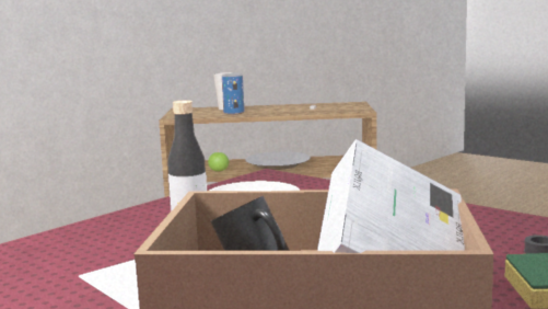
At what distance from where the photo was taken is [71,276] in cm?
102.9

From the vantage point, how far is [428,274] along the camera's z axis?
726mm

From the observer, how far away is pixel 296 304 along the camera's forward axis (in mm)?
749

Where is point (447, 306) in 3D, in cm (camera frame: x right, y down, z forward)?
(18.3, 16.0, 73.1)

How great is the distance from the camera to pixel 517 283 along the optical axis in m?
0.90

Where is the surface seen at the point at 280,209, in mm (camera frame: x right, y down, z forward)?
(9, 79, 990)

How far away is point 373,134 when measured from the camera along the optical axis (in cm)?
210.8

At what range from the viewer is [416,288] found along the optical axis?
73.0 cm

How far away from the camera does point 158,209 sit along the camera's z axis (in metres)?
1.35

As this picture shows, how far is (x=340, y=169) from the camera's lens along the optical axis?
896 mm

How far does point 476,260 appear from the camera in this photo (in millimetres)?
717

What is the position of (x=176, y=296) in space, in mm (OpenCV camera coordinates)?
(-106, 155, 763)
